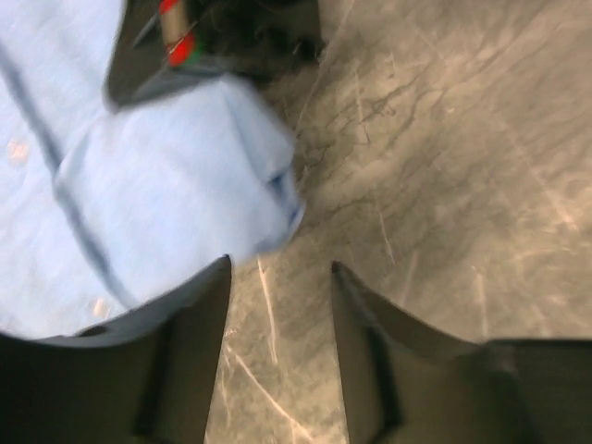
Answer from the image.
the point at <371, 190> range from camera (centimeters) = 20.9
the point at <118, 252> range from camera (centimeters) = 21.0
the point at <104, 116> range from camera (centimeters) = 20.7
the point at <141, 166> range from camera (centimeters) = 19.9
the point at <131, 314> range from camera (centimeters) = 8.6
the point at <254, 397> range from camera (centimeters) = 22.4
